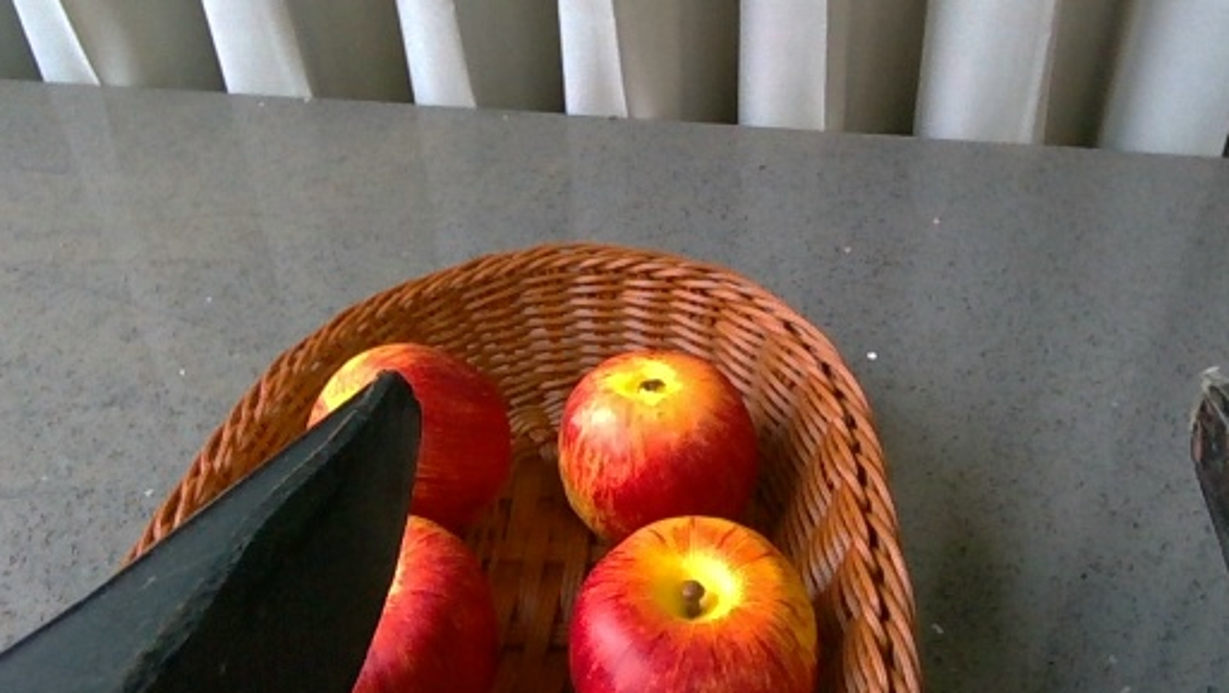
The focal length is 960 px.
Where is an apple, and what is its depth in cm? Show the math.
Position in the image: (655, 437)
Edges: (559, 458), (750, 420)
Span in pixels = sqrt((750 - 559)^2 + (458 - 420)^2) = 195 px
Physical span: about 6.8 cm
Depth = focal length * physical span / span in pixels = 960 * 6.8 / 195 = 33.5 cm
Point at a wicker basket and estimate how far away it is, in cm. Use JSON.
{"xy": [537, 312], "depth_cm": 42.7}
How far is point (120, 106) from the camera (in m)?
0.727
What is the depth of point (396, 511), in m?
0.095
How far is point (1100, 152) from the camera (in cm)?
65.7
